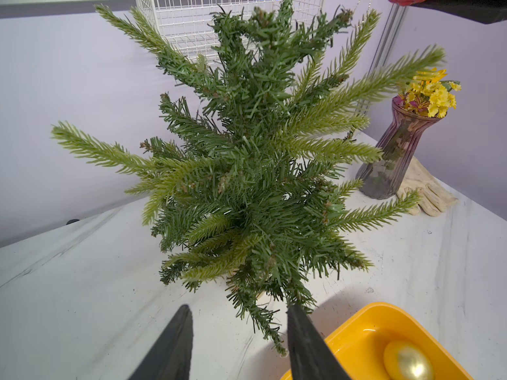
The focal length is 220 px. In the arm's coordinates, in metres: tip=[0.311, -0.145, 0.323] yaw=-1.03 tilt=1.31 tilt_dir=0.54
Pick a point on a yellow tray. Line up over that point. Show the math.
Yellow tray: at (382, 323)
Where the gripper would land: below the picture
Offset right in the picture: about 0.219 m
Offset up in the picture: about 0.091 m
Picture right, in the arm's axes = (cos(yaw), sin(yaw)) = (cos(-1.03), sin(-1.03)) = (0.515, -0.857)
Picture up, in the arm's axes = (-sin(yaw), cos(yaw)) = (0.857, 0.515)
Move = offset right * picture right + offset up * picture up = 0.219 * (0.515, -0.857) + 0.091 * (0.857, 0.515) = (0.191, -0.141) m
Goal = tip + move = (0.311, -0.145) + (0.191, -0.141) = (0.502, -0.286) m
Distance to move = sqrt(0.191^2 + (-0.141)^2) = 0.237 m
Lined up before the move (within 0.02 m)? 0.237 >= 0.02, so no
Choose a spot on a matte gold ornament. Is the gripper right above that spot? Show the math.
Matte gold ornament: at (408, 364)
Where the gripper would land: below the picture
Offset right in the picture: about 0.220 m
Offset up in the picture: about 0.037 m
Picture right, in the arm's axes = (cos(yaw), sin(yaw)) = (cos(-1.03), sin(-1.03)) = (0.515, -0.857)
Picture up, in the arm's axes = (-sin(yaw), cos(yaw)) = (0.857, 0.515)
Move = offset right * picture right + offset up * picture up = 0.220 * (0.515, -0.857) + 0.037 * (0.857, 0.515) = (0.145, -0.169) m
Goal = tip + move = (0.311, -0.145) + (0.145, -0.169) = (0.456, -0.314) m
Distance to move = sqrt(0.145^2 + (-0.169)^2) = 0.223 m
Lined up (within 0.02 m)? 0.223 >= 0.02, so no
